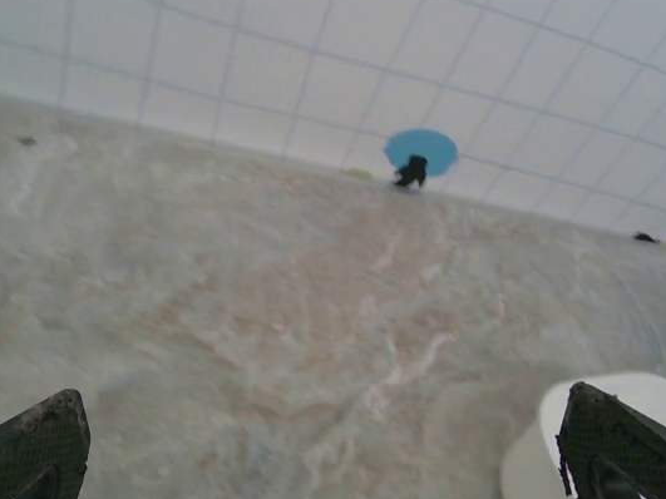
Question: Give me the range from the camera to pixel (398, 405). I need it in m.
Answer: 0.327 m

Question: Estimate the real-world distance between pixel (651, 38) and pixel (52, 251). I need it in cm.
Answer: 59.8 cm

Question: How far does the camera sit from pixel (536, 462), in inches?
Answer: 10.4 in

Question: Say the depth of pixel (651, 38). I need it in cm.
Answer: 51.6 cm

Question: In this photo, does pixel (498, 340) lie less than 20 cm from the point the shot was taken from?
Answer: No

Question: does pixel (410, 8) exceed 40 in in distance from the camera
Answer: No

